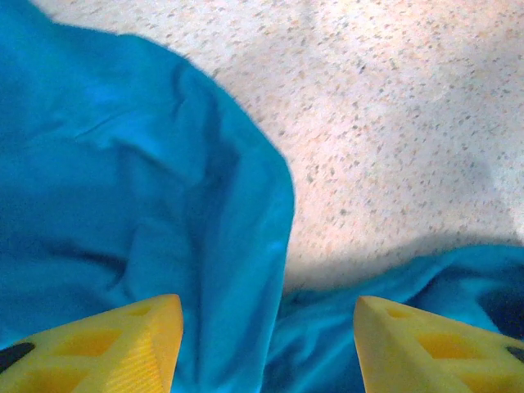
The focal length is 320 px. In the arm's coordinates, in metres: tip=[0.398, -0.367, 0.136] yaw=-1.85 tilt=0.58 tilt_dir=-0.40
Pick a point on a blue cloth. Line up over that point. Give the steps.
Blue cloth: pixel (144, 190)
Going straight down, the gripper lands at: (256, 277)
Gap right in the image: about -0.071 m
Gap up in the image: about 0.048 m
Image right, in the arm's axes = (cos(yaw), sin(yaw)) = (cos(-1.85), sin(-1.85)) = (-0.276, -0.961)
Image up, in the arm's axes = (-sin(yaw), cos(yaw)) = (0.961, -0.276)
Move = gap right * image right + gap up * image up = -0.071 * (-0.276, -0.961) + 0.048 * (0.961, -0.276) = (0.066, 0.055) m
New position = tip + move = (0.398, -0.367) + (0.066, 0.055) = (0.464, -0.312) m
Distance to move = sqrt(0.066^2 + 0.055^2) = 0.086 m
Lined up to begin with (within 0.02 m)? 0.086 >= 0.02, so no
